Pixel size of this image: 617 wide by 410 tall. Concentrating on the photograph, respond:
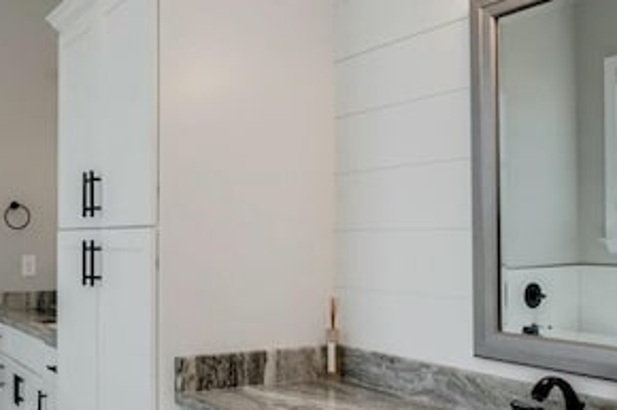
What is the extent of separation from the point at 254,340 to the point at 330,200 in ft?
1.66

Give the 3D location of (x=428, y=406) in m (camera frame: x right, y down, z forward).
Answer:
(0.30, 0.53, 1.92)

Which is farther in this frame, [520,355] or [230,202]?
[230,202]

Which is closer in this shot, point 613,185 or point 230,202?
point 613,185

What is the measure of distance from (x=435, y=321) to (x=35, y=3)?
10.8ft

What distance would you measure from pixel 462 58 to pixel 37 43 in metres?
3.06

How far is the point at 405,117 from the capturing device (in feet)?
6.83

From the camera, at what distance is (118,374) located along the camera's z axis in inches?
82.8

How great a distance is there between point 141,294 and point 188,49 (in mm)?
697

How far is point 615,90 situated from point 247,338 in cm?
112

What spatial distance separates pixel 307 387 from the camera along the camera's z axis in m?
2.08

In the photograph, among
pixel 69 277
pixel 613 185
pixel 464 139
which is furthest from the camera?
pixel 69 277

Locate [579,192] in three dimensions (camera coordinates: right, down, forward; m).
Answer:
(0.57, -0.02, 1.68)

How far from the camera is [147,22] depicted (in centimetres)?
199

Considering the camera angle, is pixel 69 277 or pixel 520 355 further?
pixel 69 277

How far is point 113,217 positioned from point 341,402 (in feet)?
2.86

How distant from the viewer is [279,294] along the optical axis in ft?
7.13

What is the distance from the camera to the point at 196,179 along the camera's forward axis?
2.01 metres

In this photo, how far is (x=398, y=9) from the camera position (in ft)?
6.93

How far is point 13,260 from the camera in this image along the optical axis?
13.2 feet

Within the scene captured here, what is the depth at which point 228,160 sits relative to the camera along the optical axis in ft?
6.80

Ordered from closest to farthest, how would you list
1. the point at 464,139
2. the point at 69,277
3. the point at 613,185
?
the point at 613,185, the point at 464,139, the point at 69,277

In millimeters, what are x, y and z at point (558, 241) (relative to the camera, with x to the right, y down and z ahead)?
(544, 84, 1716)
